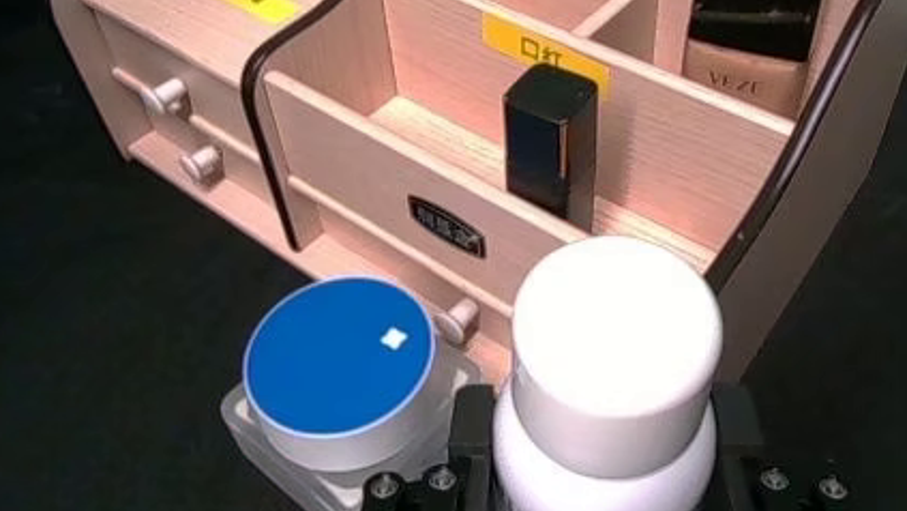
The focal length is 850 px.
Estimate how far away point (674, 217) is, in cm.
27.9
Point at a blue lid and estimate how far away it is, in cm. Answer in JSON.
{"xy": [337, 359], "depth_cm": 23.6}
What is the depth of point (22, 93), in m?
0.409
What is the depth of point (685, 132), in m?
0.254
